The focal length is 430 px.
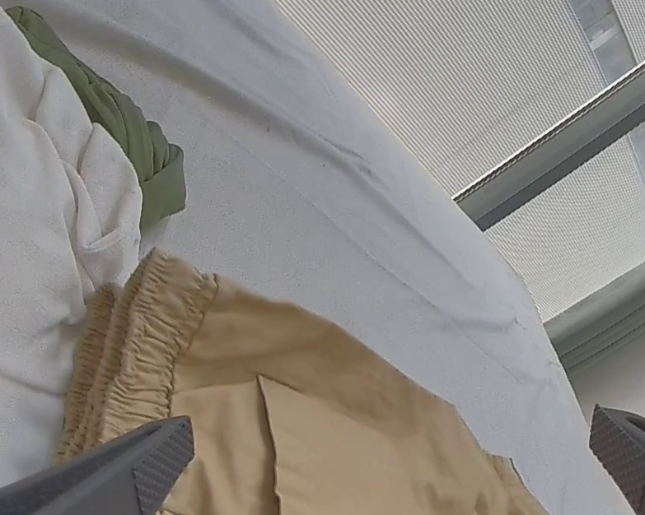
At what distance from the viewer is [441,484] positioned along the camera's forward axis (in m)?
0.288

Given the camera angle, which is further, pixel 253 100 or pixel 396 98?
pixel 396 98

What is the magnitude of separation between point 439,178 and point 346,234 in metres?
1.013

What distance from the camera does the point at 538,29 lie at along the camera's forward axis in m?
1.057

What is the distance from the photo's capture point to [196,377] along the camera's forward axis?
18.0 cm

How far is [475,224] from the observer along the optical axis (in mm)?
1379

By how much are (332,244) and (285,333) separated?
0.792 feet

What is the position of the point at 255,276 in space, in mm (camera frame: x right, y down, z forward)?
(-51, 15, 325)

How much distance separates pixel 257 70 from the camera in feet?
1.780

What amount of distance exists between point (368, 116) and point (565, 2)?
0.736m

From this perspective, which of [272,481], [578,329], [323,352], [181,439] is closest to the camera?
[181,439]

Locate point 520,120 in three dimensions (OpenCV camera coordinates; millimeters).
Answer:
(648, -447, 1258)

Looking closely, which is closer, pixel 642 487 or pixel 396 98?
pixel 642 487

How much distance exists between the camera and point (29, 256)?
150 millimetres

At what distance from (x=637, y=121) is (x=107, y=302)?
1.513 metres

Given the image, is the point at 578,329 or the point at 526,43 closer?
the point at 526,43

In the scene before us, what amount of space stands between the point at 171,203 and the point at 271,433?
15.5 centimetres

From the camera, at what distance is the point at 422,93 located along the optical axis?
119.7cm

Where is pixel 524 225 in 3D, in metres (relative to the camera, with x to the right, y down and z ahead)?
(0.721, -0.105, 1.417)

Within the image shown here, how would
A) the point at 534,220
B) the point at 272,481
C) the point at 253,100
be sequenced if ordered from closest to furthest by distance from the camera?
the point at 272,481
the point at 253,100
the point at 534,220

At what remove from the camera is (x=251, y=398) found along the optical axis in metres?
0.195

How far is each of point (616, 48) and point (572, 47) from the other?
17.5cm

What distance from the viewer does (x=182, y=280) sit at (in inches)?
7.02
